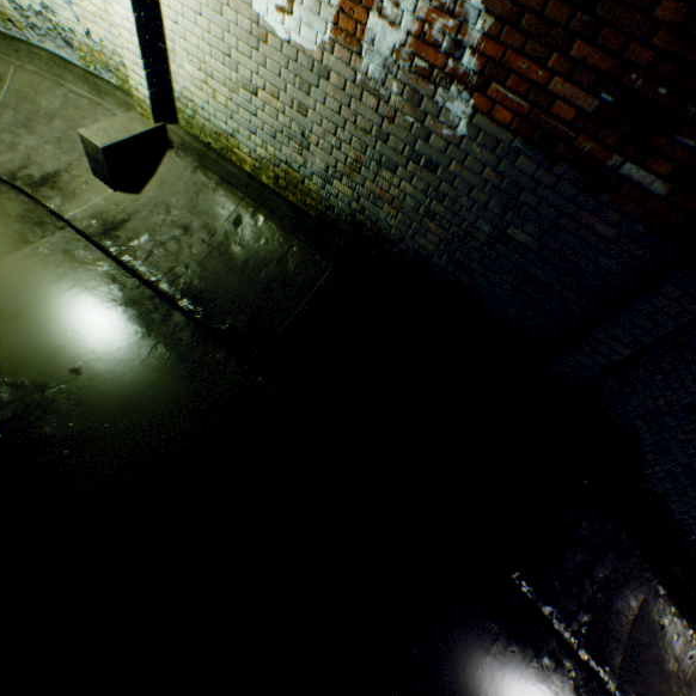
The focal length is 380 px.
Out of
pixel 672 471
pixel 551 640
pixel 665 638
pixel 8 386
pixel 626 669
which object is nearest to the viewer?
pixel 8 386

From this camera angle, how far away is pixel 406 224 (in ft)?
11.3

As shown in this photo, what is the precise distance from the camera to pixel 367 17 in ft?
8.15

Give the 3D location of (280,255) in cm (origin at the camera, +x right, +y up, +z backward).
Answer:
(-73, 101, -411)

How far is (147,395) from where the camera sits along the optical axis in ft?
11.2

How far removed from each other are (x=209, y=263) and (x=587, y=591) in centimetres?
530

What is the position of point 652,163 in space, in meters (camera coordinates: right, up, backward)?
(1.76, 1.07, -2.16)

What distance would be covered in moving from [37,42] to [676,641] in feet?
34.0

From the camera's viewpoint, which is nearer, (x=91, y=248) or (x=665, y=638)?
(x=91, y=248)

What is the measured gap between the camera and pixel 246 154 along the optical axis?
3987 mm

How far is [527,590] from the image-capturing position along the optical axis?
3625mm

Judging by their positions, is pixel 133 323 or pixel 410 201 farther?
pixel 133 323

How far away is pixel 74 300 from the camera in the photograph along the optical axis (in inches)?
146

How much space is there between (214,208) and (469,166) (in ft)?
9.19

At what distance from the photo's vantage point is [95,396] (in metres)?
3.31

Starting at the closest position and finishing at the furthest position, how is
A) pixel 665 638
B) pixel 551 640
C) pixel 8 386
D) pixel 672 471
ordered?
pixel 8 386 → pixel 672 471 → pixel 551 640 → pixel 665 638

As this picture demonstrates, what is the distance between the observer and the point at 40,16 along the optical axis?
4.11 meters

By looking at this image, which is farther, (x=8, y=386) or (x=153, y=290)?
(x=153, y=290)

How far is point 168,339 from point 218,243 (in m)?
1.18

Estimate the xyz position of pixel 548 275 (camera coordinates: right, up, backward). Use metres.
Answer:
(1.59, 0.58, -2.99)

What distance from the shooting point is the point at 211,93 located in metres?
3.71

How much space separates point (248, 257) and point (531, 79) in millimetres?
2953

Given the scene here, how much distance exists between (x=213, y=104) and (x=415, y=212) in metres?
2.37
